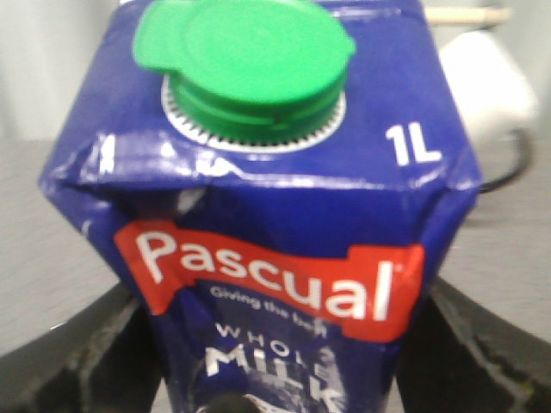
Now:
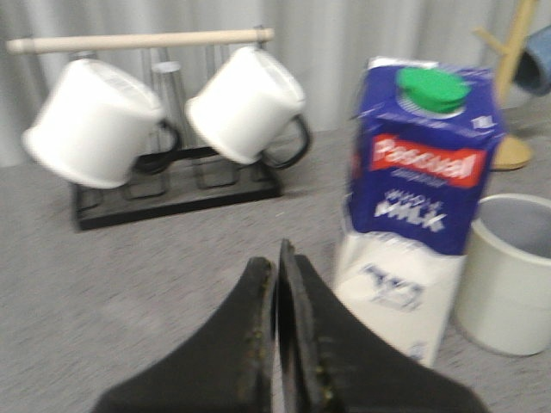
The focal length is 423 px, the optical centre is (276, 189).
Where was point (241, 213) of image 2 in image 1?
hidden
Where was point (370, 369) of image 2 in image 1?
on the gripper
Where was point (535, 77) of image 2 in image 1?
out of view
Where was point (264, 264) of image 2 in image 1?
on the gripper
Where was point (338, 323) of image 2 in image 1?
on the gripper
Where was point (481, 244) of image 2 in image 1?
out of view
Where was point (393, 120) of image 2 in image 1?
moved
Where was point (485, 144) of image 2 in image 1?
moved
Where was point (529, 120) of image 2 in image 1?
out of view
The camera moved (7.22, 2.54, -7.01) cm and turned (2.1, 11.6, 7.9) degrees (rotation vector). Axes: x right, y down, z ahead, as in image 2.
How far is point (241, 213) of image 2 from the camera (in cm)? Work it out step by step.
Same point in image 1: hidden, so can't triangulate
Estimated depth ≈ 47.3 cm
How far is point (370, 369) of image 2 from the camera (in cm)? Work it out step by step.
Same point in image 1: it moves with the camera, so can't triangulate
Estimated depth ≈ 6.1 cm
